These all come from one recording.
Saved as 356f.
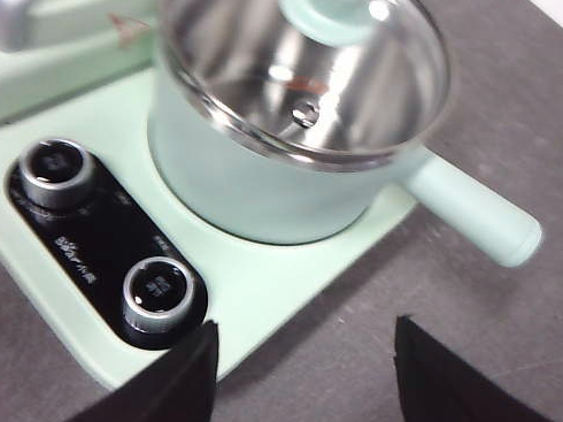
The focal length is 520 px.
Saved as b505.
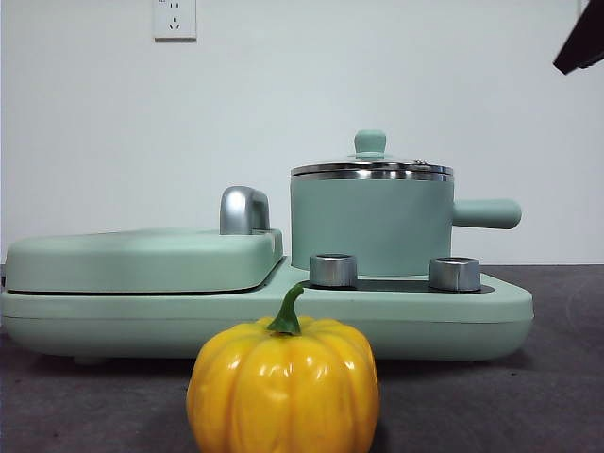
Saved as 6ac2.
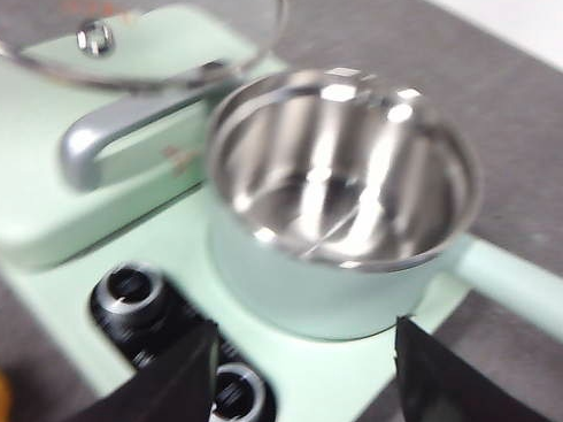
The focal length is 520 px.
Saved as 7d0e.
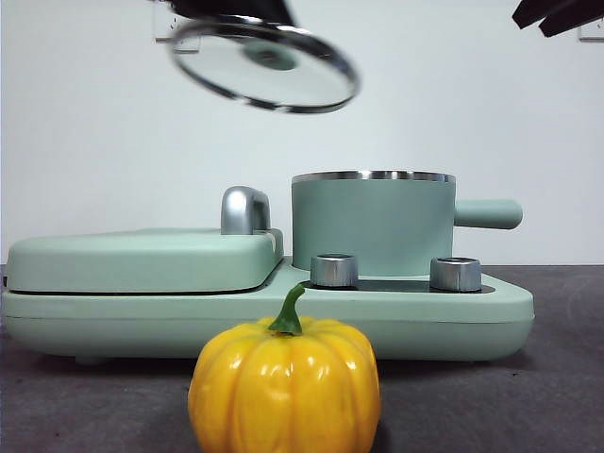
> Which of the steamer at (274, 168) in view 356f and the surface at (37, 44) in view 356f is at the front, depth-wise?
the steamer at (274, 168) in view 356f
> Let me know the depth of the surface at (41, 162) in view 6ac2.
0.332 m
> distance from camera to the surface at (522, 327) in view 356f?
0.390 m
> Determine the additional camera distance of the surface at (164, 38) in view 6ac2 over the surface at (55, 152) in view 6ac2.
0.099 m
